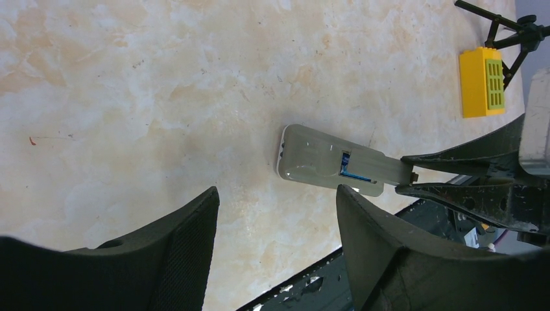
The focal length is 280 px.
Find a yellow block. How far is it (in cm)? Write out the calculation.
Location: (481, 80)
Endpoints: (479, 46), (484, 116)
Size in pixels = √((484 − 479)² + (116 − 46)²) = 70 px
Physical size ≈ 10.1 cm
Depth = focal length × physical size / size in pixels = 280 × 10.1 / 70 = 40.4 cm
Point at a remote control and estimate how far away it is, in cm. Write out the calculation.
Location: (312, 159)
Endpoints: (279, 149), (412, 176)
Size in pixels = √((412 − 279)² + (176 − 149)²) = 136 px
Physical size ≈ 11.5 cm
Depth = focal length × physical size / size in pixels = 280 × 11.5 / 136 = 23.7 cm
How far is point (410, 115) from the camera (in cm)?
35.6
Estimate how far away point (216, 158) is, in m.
0.218
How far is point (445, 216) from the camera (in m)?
0.396
